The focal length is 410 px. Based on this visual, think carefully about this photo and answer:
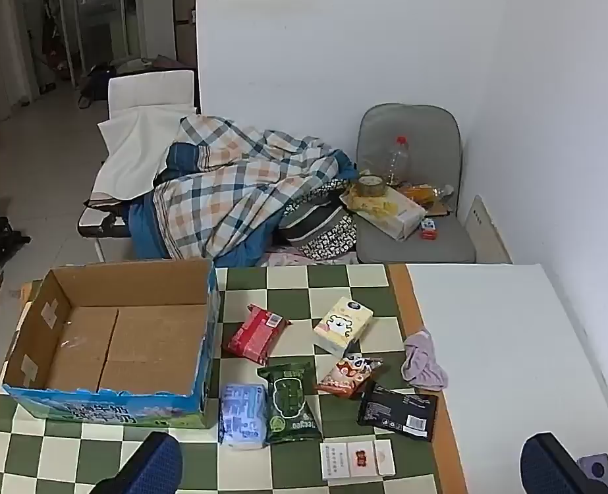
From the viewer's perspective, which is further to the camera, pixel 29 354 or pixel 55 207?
pixel 55 207

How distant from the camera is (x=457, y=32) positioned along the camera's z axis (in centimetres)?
118.4

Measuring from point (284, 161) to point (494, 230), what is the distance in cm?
74.7

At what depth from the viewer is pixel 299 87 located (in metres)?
1.37

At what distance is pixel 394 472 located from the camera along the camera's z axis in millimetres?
521

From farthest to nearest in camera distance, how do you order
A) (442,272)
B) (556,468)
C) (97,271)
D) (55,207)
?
(55,207) > (442,272) > (97,271) > (556,468)

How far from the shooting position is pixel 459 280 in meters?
0.82

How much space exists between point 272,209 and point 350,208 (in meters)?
0.30

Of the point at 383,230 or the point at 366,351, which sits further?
the point at 383,230

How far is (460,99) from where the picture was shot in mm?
1355

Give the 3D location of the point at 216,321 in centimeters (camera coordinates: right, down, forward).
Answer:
(-15.3, 12.6, 68.6)

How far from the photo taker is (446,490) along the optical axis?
497 millimetres

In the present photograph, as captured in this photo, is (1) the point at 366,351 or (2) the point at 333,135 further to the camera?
(2) the point at 333,135

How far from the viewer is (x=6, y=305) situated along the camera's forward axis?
5.500ft

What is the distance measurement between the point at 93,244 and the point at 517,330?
2039 mm

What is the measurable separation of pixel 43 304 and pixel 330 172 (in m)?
0.98

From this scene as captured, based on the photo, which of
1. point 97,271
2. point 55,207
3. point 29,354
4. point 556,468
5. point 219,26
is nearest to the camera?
point 556,468

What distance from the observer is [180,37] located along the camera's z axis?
3629 mm

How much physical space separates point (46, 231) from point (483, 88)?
2.35 metres

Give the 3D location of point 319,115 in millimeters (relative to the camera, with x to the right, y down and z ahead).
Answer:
(46, -487, 1446)

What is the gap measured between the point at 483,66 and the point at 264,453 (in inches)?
54.24

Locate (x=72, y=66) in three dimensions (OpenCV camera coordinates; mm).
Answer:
(-2720, -2219, 3861)

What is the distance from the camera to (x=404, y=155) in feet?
4.71
